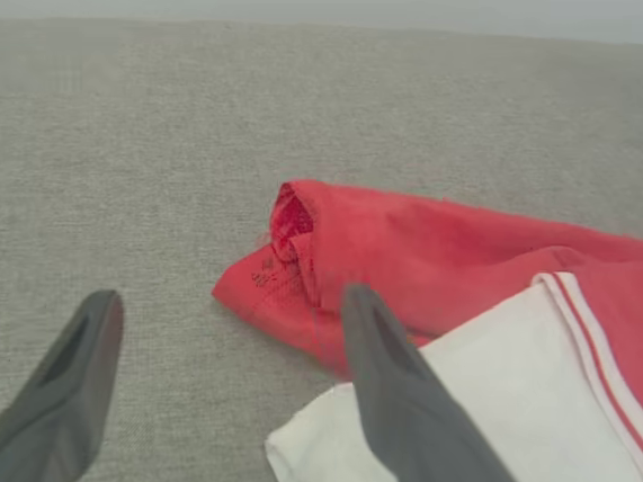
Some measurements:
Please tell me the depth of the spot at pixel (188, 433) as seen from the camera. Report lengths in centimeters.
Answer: 19.2 centimeters
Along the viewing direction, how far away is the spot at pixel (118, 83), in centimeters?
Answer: 32.4 centimeters
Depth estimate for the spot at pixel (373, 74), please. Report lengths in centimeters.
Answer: 38.3 centimeters
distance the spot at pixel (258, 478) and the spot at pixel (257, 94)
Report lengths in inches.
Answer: 9.1 inches
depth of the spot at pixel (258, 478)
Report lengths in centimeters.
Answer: 18.9 centimeters
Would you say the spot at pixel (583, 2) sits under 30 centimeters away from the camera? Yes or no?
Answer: No
